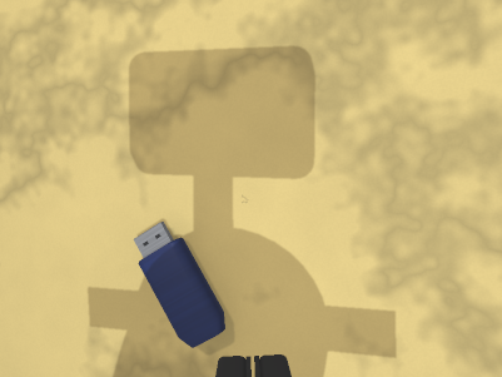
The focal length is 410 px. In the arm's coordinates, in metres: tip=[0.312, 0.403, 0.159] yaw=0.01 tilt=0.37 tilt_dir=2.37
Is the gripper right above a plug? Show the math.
Plug: pixel (179, 286)
Where the gripper would land: (290, 300)
Offset right in the image ≈ -0.042 m
Offset up in the image ≈ 0.006 m
Image right, in the arm's axes = (cos(yaw), sin(yaw)) = (cos(0.01), sin(0.01)) = (1.000, 0.010)
Image up, in the arm's axes = (-sin(yaw), cos(yaw)) = (-0.010, 1.000)
Move = offset right × image right + offset up × image up = -0.042 × (1.000, 0.010) + 0.006 × (-0.010, 1.000) = (-0.042, 0.006) m
New position = tip + move = (0.312, 0.403) + (-0.042, 0.006) = (0.270, 0.409) m
Distance to move = √((-0.042)² + 0.006²) = 0.042 m
Lined up (within 0.02 m)? 0.042 ≥ 0.02, so no
